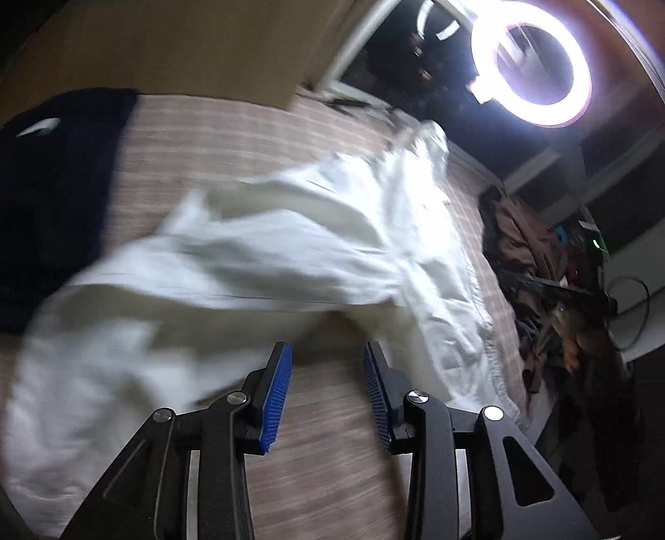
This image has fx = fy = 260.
- distance camera to point (x=517, y=272): 39.1 cm
- distance camera to point (x=292, y=78): 25.7 cm
- distance camera to point (x=420, y=414): 6.7 cm
- distance camera to point (x=314, y=474): 14.3 cm
- distance camera to point (x=412, y=322): 20.8 cm
- distance camera to point (x=485, y=374): 24.6 cm
- measured depth of point (x=215, y=447): 5.0 cm
